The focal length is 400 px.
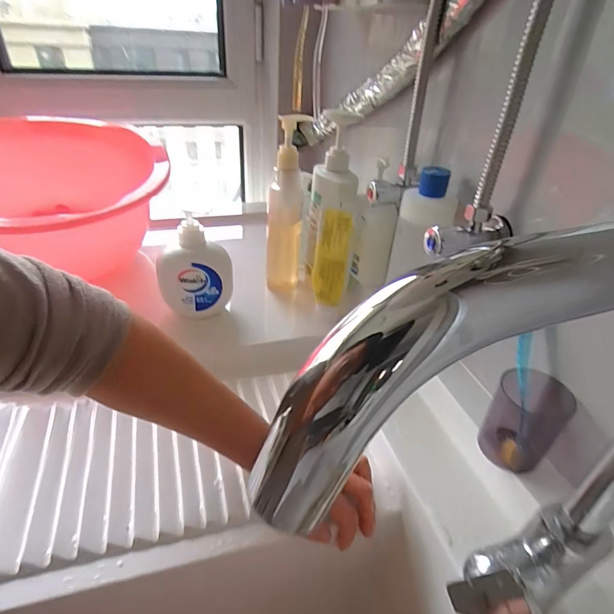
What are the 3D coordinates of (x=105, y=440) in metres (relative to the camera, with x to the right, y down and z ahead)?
(-0.199, 0.132, 0.399)

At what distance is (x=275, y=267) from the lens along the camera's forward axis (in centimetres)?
70.6

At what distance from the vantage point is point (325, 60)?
83.1cm

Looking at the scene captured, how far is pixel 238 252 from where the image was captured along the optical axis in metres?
1.219

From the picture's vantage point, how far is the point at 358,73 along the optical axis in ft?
2.845

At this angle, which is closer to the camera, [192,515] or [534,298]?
[534,298]

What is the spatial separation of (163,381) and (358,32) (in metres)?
0.683

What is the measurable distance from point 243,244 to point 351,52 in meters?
0.580

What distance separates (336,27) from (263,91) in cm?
41.2

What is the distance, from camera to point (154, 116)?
927mm

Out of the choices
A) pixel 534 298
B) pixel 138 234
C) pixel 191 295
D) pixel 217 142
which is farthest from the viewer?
pixel 217 142

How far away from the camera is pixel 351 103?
2.187 feet

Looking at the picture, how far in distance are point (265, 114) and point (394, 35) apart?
49.9 cm

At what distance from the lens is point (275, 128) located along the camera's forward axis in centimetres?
115.0

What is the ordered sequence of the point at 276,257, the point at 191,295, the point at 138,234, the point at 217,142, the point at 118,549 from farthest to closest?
the point at 217,142 → the point at 138,234 → the point at 276,257 → the point at 191,295 → the point at 118,549

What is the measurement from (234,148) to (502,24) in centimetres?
77.3

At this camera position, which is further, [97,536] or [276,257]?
[276,257]

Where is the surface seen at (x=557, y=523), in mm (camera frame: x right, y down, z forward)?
(173, 150, 279)

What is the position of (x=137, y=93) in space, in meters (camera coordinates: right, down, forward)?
(-0.374, -0.472, 0.892)

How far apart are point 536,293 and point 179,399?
31.5 cm

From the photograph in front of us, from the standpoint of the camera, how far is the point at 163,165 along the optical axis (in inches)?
27.26

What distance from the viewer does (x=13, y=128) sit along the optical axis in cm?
83.7

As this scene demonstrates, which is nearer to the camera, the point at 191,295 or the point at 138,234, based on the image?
the point at 191,295
